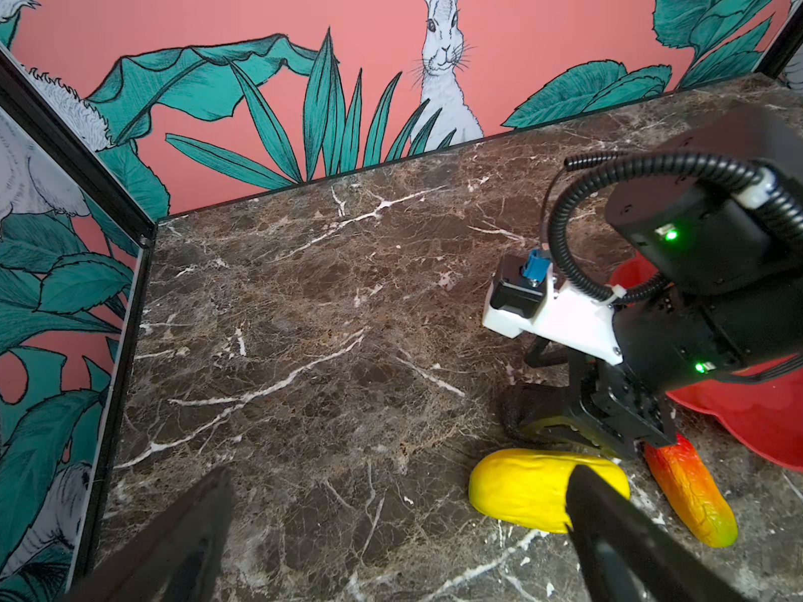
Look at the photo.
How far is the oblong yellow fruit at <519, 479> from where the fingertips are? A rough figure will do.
9 inches.
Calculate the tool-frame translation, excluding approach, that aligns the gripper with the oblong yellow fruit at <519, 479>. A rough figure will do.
4 inches right, then 6 inches down.
